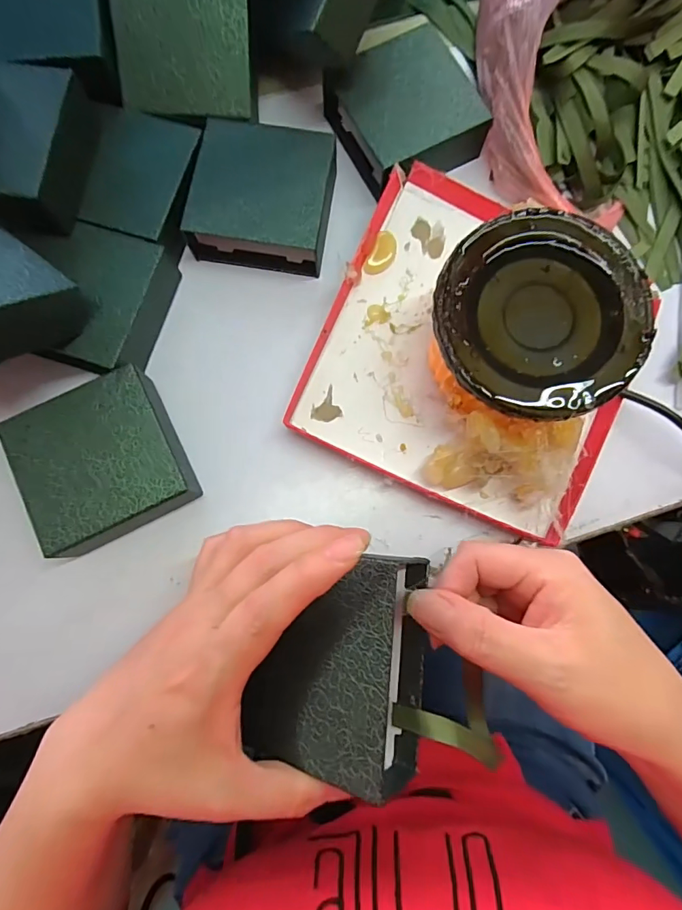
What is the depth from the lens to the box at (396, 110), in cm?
34.6
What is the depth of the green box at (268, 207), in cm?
33.1
